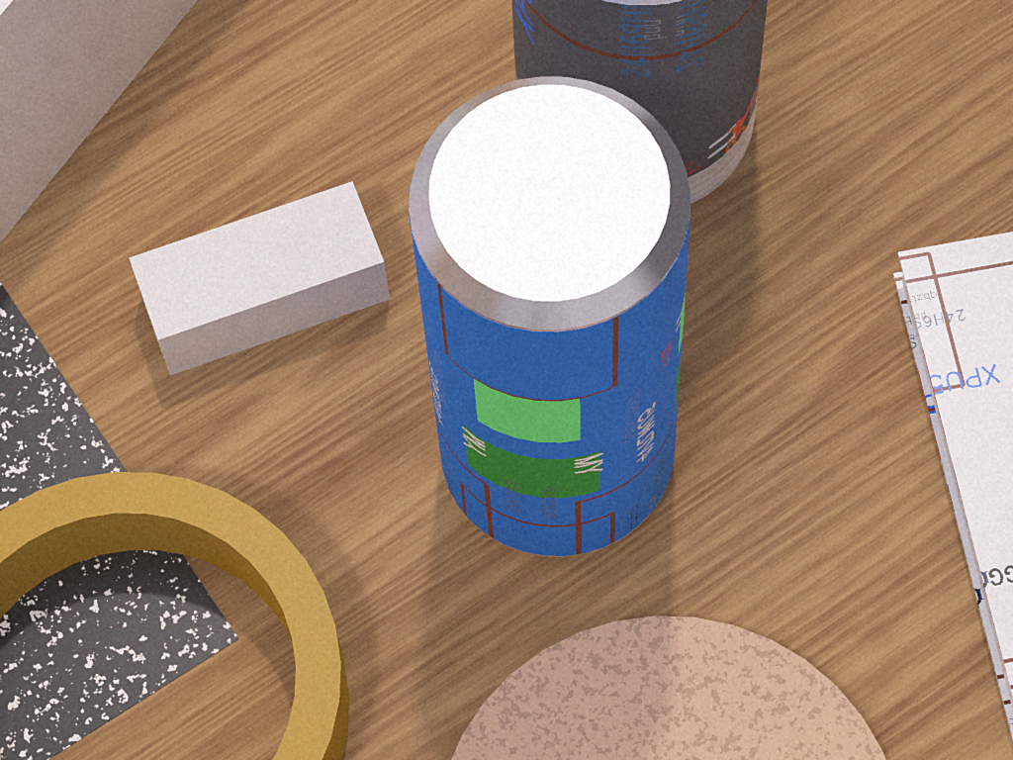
the can at x=553, y=309 depth estimate - 0.555 m.
straight-line distance the surface at x=637, y=750 to the can at x=553, y=309 - 0.138 m.
the block at x=261, y=278 depth - 0.682 m.
more distant of the surface at x=637, y=750 / the surface at x=470, y=198 - The surface at x=637, y=750.
